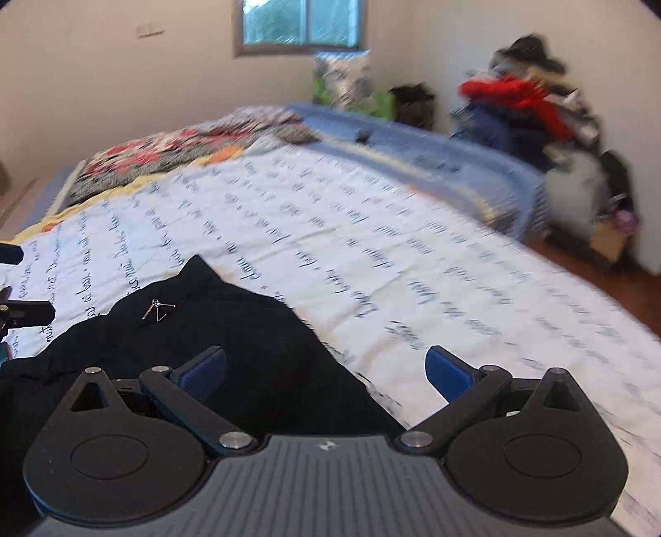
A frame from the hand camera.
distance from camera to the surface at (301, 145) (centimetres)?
about 95 centimetres
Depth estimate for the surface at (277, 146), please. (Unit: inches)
about 29 inches
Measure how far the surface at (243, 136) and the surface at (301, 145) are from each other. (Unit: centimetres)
about 23 centimetres
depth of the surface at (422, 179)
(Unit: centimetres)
about 70 centimetres
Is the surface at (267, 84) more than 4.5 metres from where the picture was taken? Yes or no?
no
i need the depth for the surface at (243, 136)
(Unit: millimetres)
about 998 millimetres
